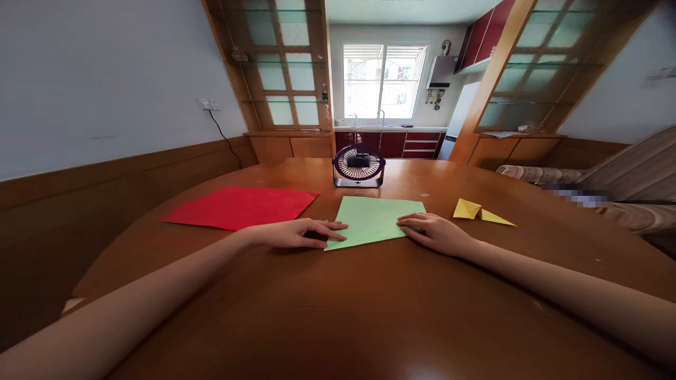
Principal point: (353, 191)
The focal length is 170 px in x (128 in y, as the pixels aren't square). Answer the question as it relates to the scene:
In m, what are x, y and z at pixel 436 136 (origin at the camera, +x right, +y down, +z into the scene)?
(1.556, -1.372, 3.164)

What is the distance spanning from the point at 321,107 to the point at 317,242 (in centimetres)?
188.9

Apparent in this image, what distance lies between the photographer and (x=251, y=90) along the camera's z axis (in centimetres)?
163.7

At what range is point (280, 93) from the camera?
1.67 meters

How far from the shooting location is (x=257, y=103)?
170.4 centimetres

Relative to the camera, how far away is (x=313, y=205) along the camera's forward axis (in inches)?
17.32

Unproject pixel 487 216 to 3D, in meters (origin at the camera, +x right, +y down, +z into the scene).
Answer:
(0.308, 0.078, 0.387)

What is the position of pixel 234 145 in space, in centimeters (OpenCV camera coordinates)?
(-105.3, -53.5, 149.2)

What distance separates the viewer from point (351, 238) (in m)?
0.32

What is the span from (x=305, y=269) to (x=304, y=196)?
269mm

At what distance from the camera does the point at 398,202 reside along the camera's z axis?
451 mm

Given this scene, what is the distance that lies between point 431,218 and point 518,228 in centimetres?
22.8

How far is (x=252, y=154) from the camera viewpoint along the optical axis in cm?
181.1

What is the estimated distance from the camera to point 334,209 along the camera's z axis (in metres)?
0.42

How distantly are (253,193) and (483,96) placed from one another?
2207 mm

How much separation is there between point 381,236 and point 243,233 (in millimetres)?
234

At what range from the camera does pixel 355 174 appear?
0.53 metres
